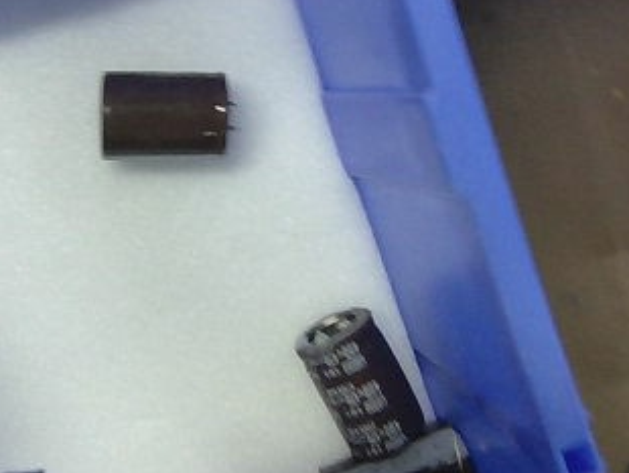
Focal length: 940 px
Tell me how far into the scene the surface at x=410, y=451 sits, measured from the camera.
around 34.9 cm
Can you tell how far the surface at x=151, y=372 is from the camera?
around 35.3 cm
i need the depth for the surface at x=406, y=37
around 25.6 cm
Looking at this photo, what's the depth of the surface at x=481, y=206?
around 25.7 cm
What's the distance to the surface at x=210, y=167 from the camera position?
around 34.5 cm
Would the surface at x=605, y=175 be more than 60 cm from the camera in this shot?
nope
How far back from the lens is the surface at x=498, y=281?
around 26.0 cm
